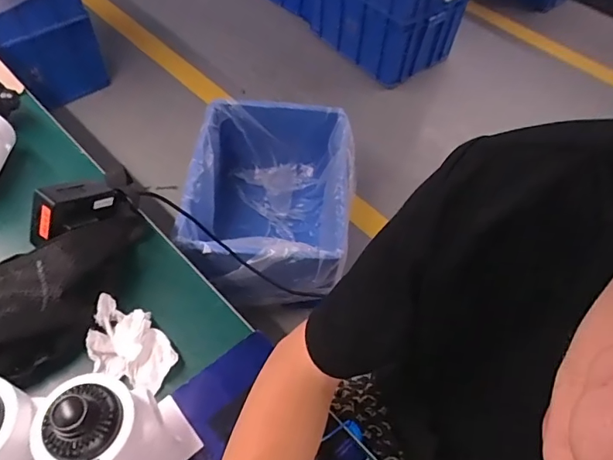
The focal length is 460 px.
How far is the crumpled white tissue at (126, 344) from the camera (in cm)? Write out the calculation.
Endpoints: (89, 329), (174, 365)
Actual size ≈ 9.5 cm
Size in the image = √((174 − 89)² + (365 − 329)²) = 92 px
Distance from the camera = focal length × actual size ÷ size in the image = 460 × 9.5 ÷ 92 = 47.5 cm
